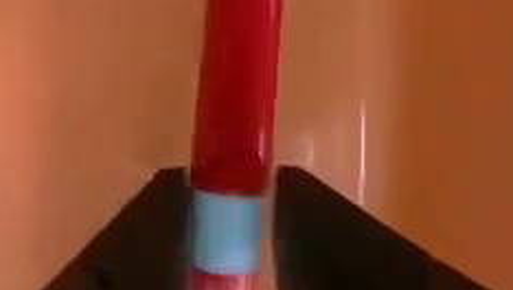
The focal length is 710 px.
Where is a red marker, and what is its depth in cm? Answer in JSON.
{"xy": [231, 168], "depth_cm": 9.5}
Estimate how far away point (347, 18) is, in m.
0.165
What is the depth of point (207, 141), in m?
0.096
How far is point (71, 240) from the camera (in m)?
0.158
